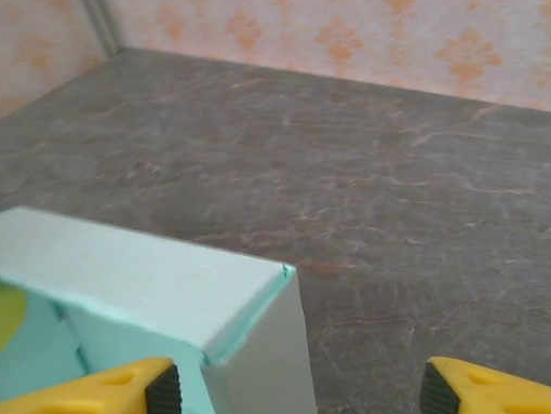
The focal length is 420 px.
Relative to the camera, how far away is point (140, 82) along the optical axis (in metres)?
0.58

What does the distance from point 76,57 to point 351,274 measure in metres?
0.63

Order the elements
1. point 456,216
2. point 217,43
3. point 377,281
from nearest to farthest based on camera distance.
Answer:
point 377,281
point 456,216
point 217,43

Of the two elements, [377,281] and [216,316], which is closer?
[216,316]

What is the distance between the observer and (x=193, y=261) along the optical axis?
0.439 ft

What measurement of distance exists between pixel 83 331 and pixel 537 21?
40.6 centimetres

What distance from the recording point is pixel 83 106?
1.822ft

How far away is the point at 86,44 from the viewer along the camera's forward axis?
708 mm

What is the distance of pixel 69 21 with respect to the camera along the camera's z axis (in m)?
0.68

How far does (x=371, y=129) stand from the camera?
0.40 m

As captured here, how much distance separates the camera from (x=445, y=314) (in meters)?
0.25

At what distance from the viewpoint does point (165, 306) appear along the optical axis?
115mm

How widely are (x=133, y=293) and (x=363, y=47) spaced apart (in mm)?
413

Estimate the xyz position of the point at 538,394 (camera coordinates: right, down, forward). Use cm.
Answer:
(4.5, 3.2, 6.9)

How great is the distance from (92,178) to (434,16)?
36.5cm

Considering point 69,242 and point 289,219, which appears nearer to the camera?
point 69,242

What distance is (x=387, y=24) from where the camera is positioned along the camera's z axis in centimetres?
42.7

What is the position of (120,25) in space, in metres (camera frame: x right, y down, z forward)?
(-0.251, -0.295, 0.705)

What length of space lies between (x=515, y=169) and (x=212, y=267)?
29.2cm

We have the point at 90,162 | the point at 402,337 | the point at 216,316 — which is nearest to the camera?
the point at 216,316

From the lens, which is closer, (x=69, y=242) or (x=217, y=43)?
(x=69, y=242)

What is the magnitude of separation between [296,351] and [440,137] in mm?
301

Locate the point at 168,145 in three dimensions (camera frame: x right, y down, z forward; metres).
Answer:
(-0.111, -0.063, 0.446)
